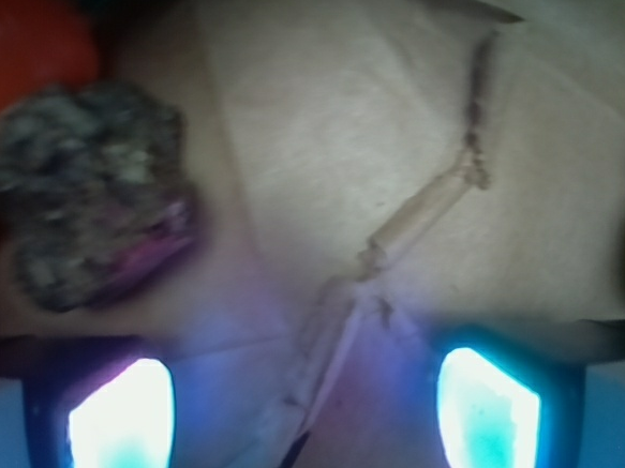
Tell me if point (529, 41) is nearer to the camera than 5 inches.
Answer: yes
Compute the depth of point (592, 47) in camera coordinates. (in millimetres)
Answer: 78 millimetres
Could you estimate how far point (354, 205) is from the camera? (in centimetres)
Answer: 7.8 centimetres
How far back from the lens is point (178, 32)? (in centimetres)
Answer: 8.1 centimetres
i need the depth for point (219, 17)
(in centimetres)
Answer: 8.1 centimetres
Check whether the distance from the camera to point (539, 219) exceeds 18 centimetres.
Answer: no
